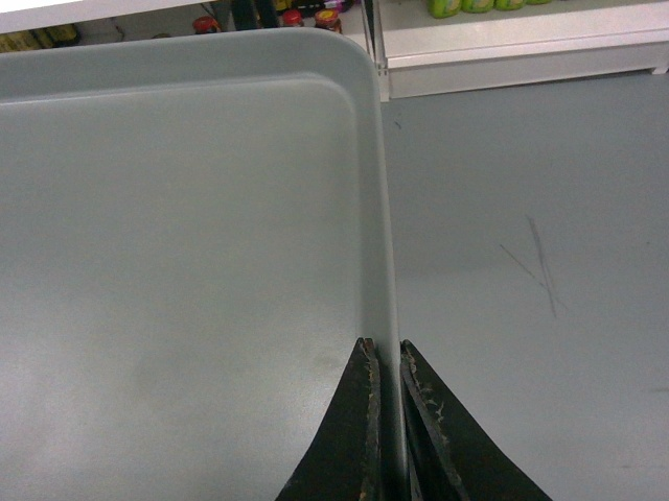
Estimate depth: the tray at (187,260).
12.5 cm

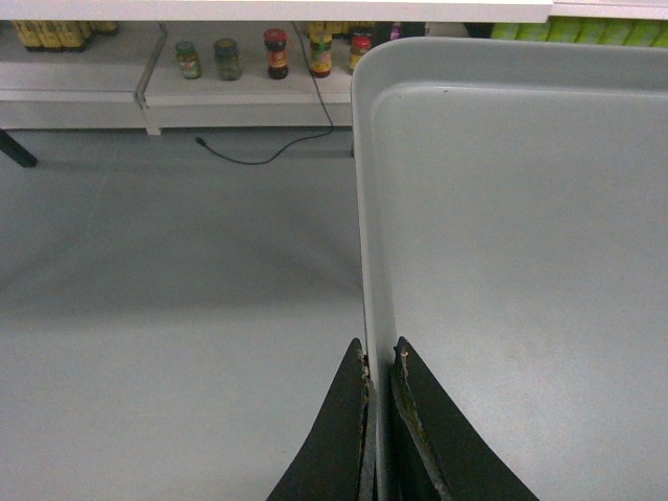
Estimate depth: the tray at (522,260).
12.5 cm

